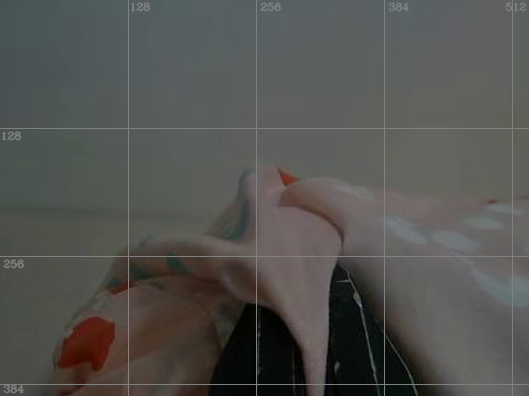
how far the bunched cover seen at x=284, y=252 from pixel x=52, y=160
Straight line: 0.868 m.
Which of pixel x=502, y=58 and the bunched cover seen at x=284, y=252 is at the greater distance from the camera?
Farther: pixel x=502, y=58
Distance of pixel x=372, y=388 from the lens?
Its depth is about 0.066 m.
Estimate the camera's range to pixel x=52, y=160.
0.866 m from the camera.
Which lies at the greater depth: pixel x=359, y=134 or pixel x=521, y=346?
I think pixel x=359, y=134.
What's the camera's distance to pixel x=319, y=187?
Looks like 0.127 m.
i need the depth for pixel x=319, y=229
Roughly 0.107 m.
